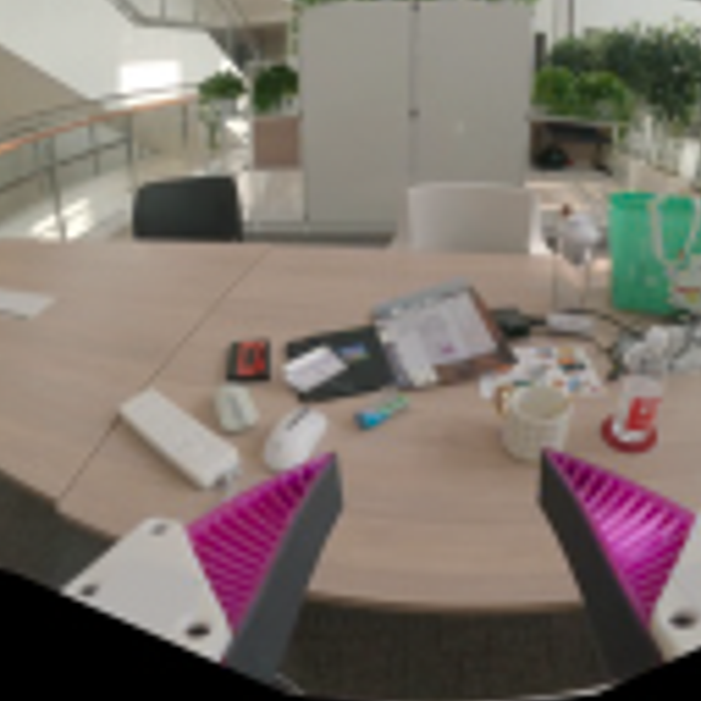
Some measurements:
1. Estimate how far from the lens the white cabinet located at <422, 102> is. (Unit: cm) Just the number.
277.8
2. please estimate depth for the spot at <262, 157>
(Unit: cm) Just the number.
322.7
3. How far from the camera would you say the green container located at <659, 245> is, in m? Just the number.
0.818
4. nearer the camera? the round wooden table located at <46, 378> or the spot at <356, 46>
round wooden table located at <46, 378>
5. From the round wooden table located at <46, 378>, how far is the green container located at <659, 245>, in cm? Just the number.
125.9
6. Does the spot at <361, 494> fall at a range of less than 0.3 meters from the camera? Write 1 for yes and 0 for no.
0
